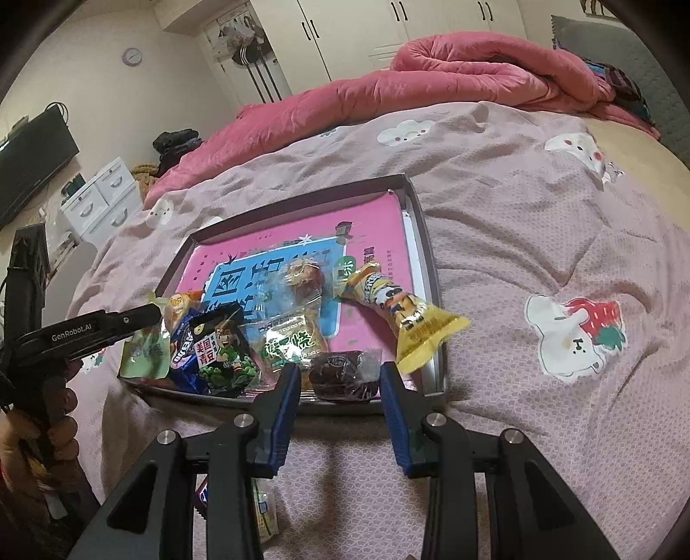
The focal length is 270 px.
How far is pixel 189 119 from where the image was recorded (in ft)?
6.220

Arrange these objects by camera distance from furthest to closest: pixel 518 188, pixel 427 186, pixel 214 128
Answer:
pixel 214 128
pixel 427 186
pixel 518 188

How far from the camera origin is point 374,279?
0.565ft

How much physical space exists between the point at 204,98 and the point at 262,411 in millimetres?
3407

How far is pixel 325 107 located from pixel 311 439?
2.326 feet

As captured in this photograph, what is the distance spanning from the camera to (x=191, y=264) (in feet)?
1.062

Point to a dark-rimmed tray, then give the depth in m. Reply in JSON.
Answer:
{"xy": [301, 202], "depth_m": 0.294}

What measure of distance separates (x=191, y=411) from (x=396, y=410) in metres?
0.187

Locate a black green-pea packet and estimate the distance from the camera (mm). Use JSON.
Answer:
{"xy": [224, 349], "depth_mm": 174}

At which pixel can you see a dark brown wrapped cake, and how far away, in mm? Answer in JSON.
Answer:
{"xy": [345, 375], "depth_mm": 114}

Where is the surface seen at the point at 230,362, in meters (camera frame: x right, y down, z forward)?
(-0.080, 0.044, 0.174)

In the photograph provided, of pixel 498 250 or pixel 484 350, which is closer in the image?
pixel 484 350

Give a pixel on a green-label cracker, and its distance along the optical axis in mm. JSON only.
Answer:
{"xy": [293, 340], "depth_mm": 162}

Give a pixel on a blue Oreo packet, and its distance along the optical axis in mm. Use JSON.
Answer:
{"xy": [183, 344], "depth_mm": 202}

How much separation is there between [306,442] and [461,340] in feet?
0.391

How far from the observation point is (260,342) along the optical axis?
17.0 centimetres

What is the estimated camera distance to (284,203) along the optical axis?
0.974 ft

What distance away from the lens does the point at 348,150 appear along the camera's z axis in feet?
1.188

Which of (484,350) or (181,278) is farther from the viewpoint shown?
(181,278)

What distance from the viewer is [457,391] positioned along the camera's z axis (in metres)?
0.138

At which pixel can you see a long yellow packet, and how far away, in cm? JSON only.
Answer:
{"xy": [405, 310], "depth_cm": 14.1}

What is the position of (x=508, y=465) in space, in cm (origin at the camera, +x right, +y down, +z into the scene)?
(4.7, 4.7, 5.4)

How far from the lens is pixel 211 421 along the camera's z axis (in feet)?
0.583
